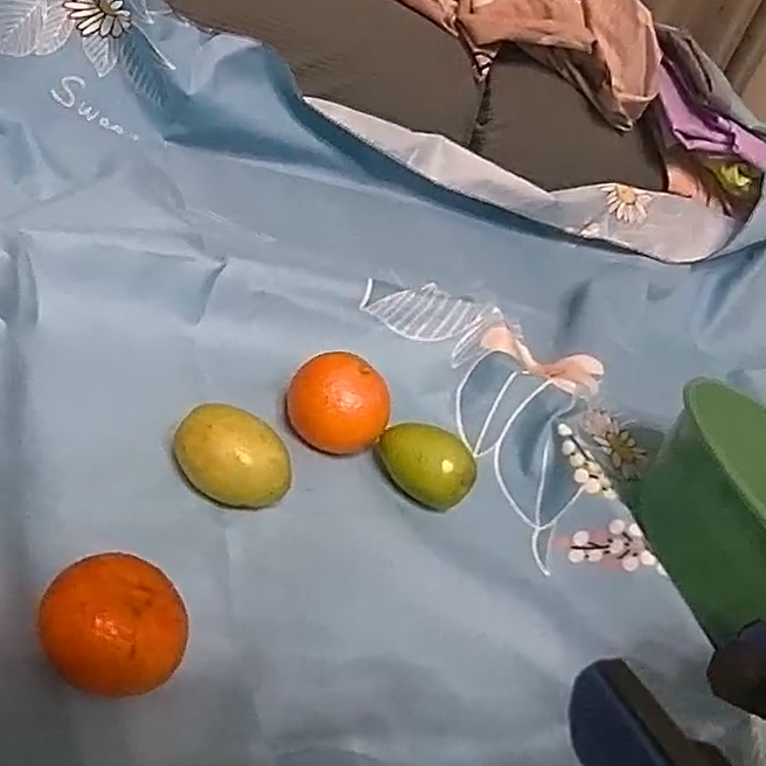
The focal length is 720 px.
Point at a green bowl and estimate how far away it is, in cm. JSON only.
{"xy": [753, 523], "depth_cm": 27.3}
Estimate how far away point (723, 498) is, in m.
0.289
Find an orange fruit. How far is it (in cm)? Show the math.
Position in the image: (111, 618)
Opposite edges: (80, 560), (146, 692)
Apparent span = √((146 − 80)² + (692 − 560)²) = 148 px
Real span ≈ 4.0 cm
Distance from the camera = focal length × real span ÷ apparent span = 720 × 4.0 ÷ 148 = 19.5 cm
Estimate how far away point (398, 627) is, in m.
0.257
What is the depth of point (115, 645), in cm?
17.8
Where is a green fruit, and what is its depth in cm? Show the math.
Position in the image: (228, 454)
Opposite edges: (180, 424), (286, 491)
Apparent span = √((286 − 180)² + (491 − 424)²) = 125 px
Real span ≈ 4.6 cm
Distance from the camera = focal length × real span ÷ apparent span = 720 × 4.6 ÷ 125 = 26.5 cm
